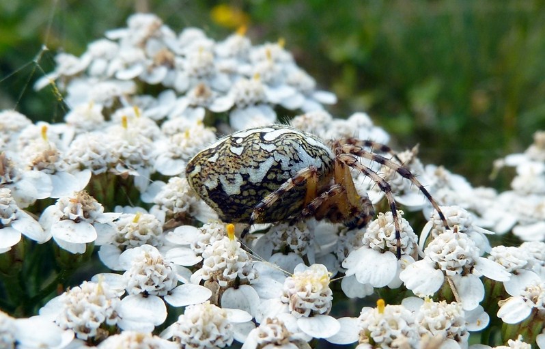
[INFO] depth to the spider seen at (x=292, y=178): 76mm
[INFO] d(the spider seen at (x=292, y=178), the point at (x=397, y=232)): 9mm
[INFO] range to the point at (x=105, y=236): 74mm
[INFO] the point at (x=397, y=232) distance from lens: 74mm
[INFO] the point at (x=117, y=224) distance from lens: 75mm
[INFO] the point at (x=142, y=156) depth estimate: 82mm
